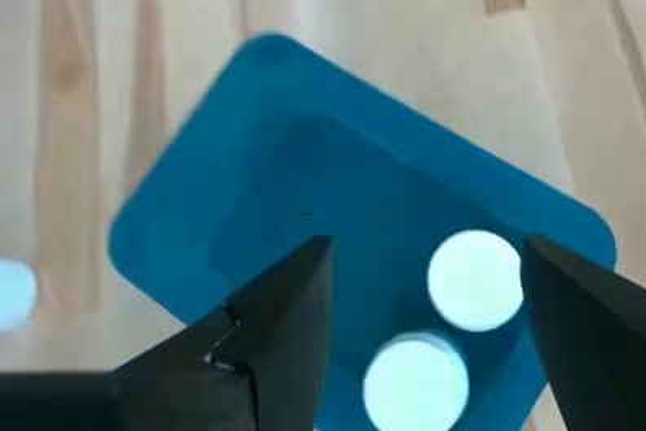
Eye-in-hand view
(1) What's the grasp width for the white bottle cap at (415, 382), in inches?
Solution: It measures about 1.5 inches.
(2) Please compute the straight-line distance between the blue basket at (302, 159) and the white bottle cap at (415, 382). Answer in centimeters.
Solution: Approximately 14.6 centimeters.
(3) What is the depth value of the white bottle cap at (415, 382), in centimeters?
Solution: Around 19.1 centimeters.
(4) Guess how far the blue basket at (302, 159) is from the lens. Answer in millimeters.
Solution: Estimated at 297 millimeters.
